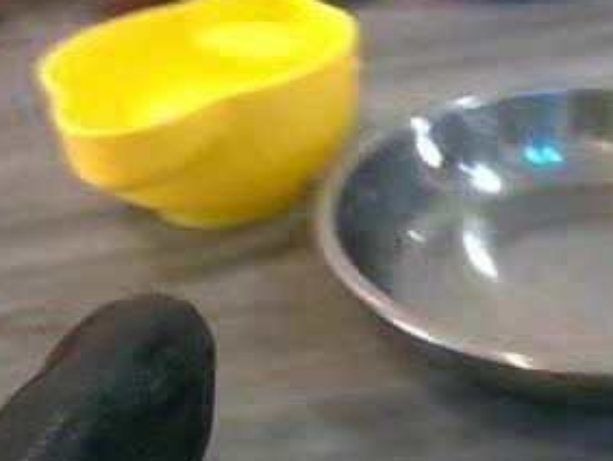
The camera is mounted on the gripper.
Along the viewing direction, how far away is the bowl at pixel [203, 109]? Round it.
It's about 26 centimetres away.

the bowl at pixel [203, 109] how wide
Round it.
That'd be about 9 centimetres.

